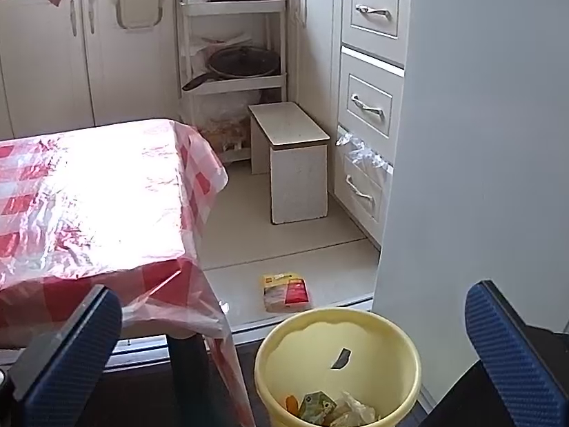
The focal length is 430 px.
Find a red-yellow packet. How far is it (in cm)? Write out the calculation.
Position in the image: (284, 292)
Endpoints: (263, 295), (306, 290)
Size in pixels = √((306 - 263)² + (295 - 290)²) = 43 px
True size ≈ 10.4 cm
Distance = focal length · true size / size in pixels = 430 · 10.4 / 43 = 104.0 cm
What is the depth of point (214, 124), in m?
1.568
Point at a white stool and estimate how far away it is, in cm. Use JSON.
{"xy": [287, 143], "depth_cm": 118.9}
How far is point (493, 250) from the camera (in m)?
0.466
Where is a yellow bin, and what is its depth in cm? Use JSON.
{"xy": [337, 348], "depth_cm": 63.2}
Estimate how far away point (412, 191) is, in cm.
62.0
